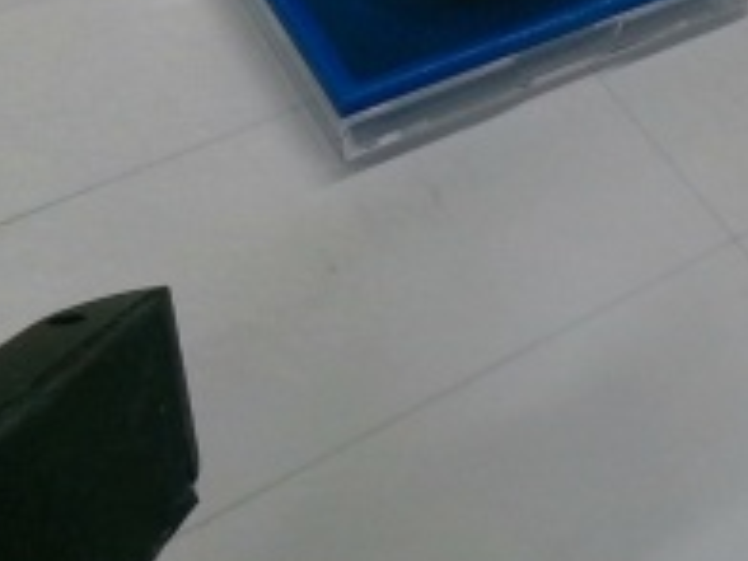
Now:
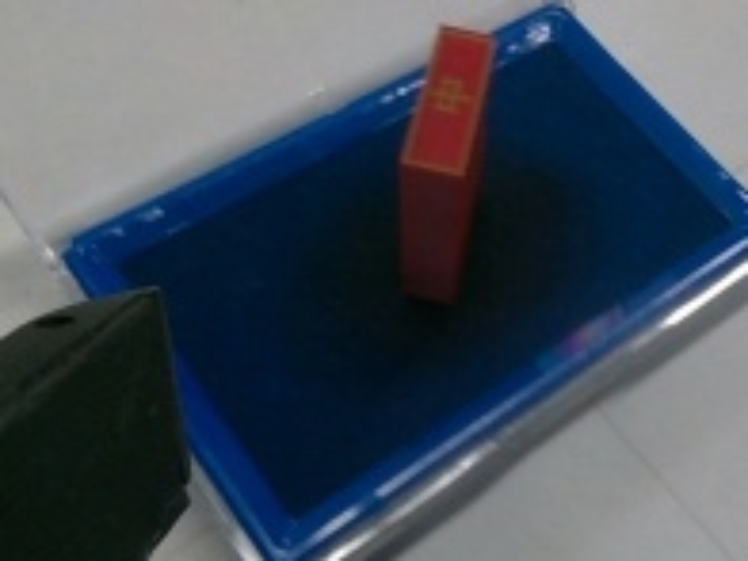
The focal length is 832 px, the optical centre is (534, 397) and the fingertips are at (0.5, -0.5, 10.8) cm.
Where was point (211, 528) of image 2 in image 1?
[296, 109]
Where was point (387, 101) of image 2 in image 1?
out of view
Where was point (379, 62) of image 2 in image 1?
out of view
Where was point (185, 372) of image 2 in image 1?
out of view
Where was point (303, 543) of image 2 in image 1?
[363, 94]
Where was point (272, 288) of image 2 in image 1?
out of view
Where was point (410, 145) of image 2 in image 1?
out of view
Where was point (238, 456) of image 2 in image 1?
[325, 41]
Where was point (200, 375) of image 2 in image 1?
out of view
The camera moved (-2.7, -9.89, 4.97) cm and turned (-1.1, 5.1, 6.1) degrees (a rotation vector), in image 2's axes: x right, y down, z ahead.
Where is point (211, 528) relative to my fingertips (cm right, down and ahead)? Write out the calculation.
In image 1: (296, 109)
Lens distortion: small
Corrected for the turn = (296, 109) rotated by (1.1, -5.1, -6.1) degrees = (180, 114)
Disparity in y = 114 - 528 = -414 px
Pixels from centre = 114 - 397 = -283 px
Depth = (focal length * move down - pixels from centre * move ahead) / disparity = (832 * (-9.89) - (-283) * 4.97) / (-414) = (-8228.48 - (-1406.51)) / (-414) = -6821.97 / (-414) = 16.5 cm
Right of the camera = (x - centre x) * depth / focal length = (211 - 534) * 16.5 / 832 = -6.4 cm
Down from the camera = (y - centre y) * depth / focal length = (528 - 397) * 16.5 / 832 = 2.6 cm
From the fingertips = (right, down, depth) - fingertips = (-6.4, 2.6, 16.5) - (0.5, -0.5, 10.8) = (-6.9, 3.1, 5.7) cm
Between the fingers? no
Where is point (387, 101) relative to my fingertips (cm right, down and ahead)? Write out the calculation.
In image 1: out of view, so can't triangulate
Depth ≈ 18.8 cm
Right of the camera = (x - centre x) * depth / focal length = (387 - 534) * 18.8 / 832 = -3.3 cm
Down from the camera = (y - centre y) * depth / focal length = (101 - 397) * 18.8 / 832 = -6.7 cm
From the fingertips = (right, down, depth) - fingertips = (-3.3, -6.7, 18.8) - (0.5, -0.5, 10.8) = (-3.8, -6.2, 8.0) cm
Between the fingers? no
